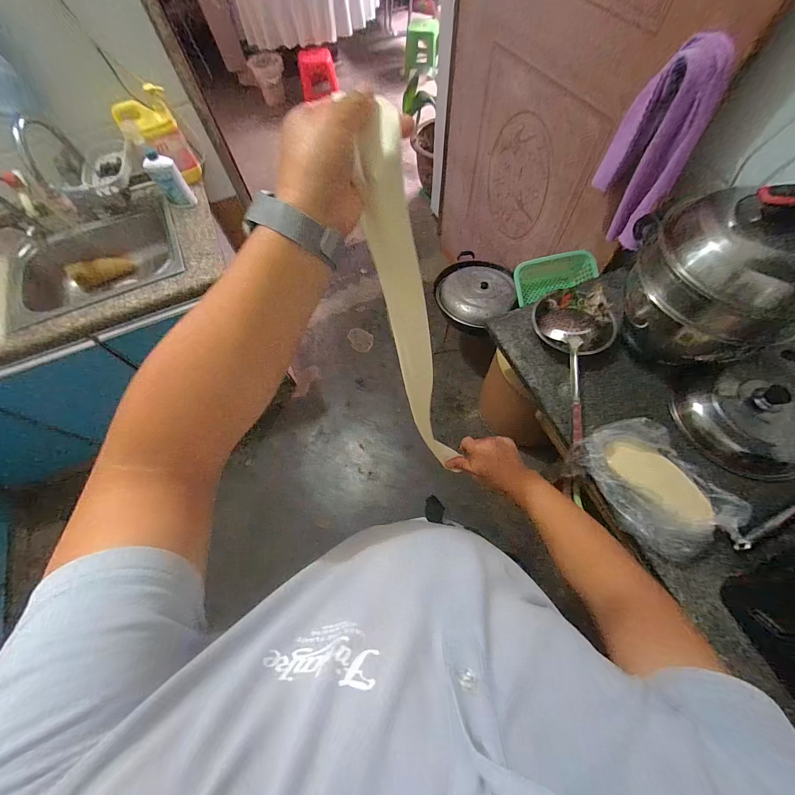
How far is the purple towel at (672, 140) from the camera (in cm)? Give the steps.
Edge pixels: (720, 32), (607, 240)
True size ~ 53.8 cm
Size in pixels = sqrt((720 - 607)**2 + (240 - 32)**2) = 237 px
Focal length ~ 340 px
Distance from the camera = focal length * true size / size in pixels = 340 * 53.8 / 237 = 77.2 cm
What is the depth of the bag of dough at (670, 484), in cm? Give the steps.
Edge pixels: (592, 431), (714, 541)
True size ~ 34.3 cm
Size in pixels = sqrt((714 - 592)**2 + (541 - 431)**2) = 164 px
Distance from the camera = focal length * true size / size in pixels = 340 * 34.3 / 164 = 71.1 cm
